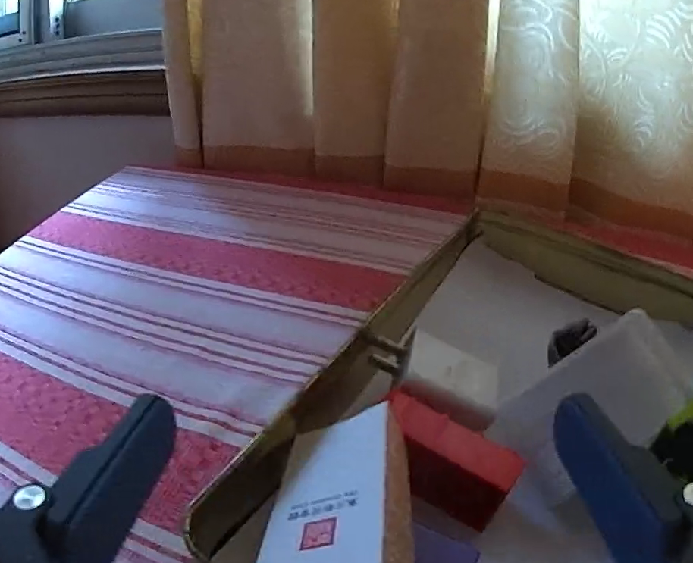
the point at (18, 402) z distance from camera - 0.201 m
viewer distance to the point at (246, 553) - 0.146 m
the point at (287, 189) distance from viewpoint - 0.443 m
the point at (334, 112) range from camera - 0.413 m
